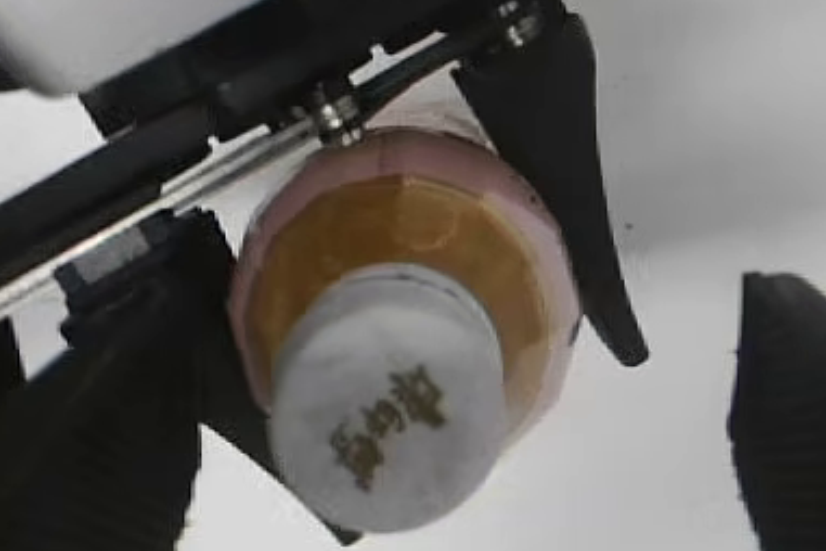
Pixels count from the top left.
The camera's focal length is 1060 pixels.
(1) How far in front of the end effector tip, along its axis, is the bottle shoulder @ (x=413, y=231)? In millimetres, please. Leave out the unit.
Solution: 54
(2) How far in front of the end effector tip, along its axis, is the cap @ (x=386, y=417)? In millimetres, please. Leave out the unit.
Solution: 9
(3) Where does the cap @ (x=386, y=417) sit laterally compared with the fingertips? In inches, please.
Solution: left by 0.4
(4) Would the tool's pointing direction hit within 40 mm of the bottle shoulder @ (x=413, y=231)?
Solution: Yes
